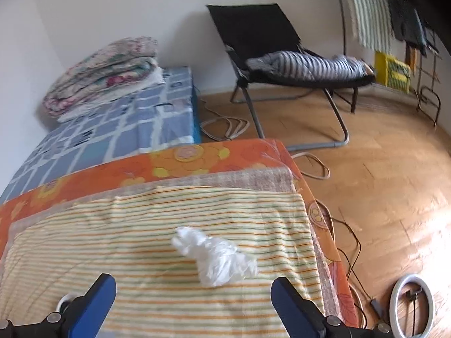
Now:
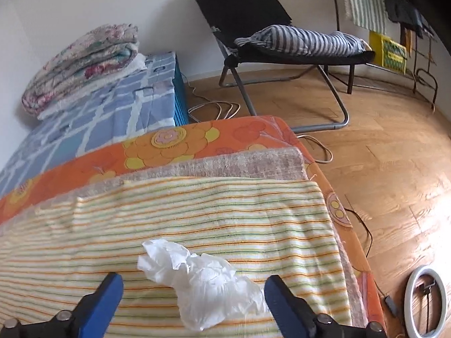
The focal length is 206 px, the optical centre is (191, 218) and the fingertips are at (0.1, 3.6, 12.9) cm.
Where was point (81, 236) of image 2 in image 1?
[119, 226]
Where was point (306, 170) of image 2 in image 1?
[295, 185]
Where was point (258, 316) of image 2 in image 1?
[252, 281]
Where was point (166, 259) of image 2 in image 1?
[192, 239]
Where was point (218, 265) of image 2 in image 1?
[226, 243]
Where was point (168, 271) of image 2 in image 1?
[193, 247]
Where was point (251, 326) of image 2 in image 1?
[247, 288]
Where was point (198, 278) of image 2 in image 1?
[214, 251]
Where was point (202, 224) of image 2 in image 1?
[215, 220]
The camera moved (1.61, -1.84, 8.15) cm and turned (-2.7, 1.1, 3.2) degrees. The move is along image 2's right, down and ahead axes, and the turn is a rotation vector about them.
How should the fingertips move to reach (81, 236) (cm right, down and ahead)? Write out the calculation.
Same point in image 1: (119, 226)
Lens distortion: too large to triangulate
Estimated depth ≈ 22.5 cm
Right of the camera ≈ -13.4 cm
Down from the camera ≈ 2.2 cm
From the fingertips = (right, down, depth) − fingertips = (-13.4, 2.2, 22.5) − (0.1, 3.6, 12.9) = (-13.5, -1.4, 9.6) cm
Would the fingertips close on that exact spot? no
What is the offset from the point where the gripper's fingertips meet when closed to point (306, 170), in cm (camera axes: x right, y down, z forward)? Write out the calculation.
Same point in image 1: (295, 185)
Lens distortion: too large to triangulate
Estimated depth ≈ 23.5 cm
Right of the camera ≈ 15.2 cm
Down from the camera ≈ -6.2 cm
From the fingertips = (right, down, depth) − fingertips = (15.2, -6.2, 23.5) − (0.1, 3.6, 12.9) = (15.1, -9.8, 10.6) cm
Would the fingertips close on that exact spot? no
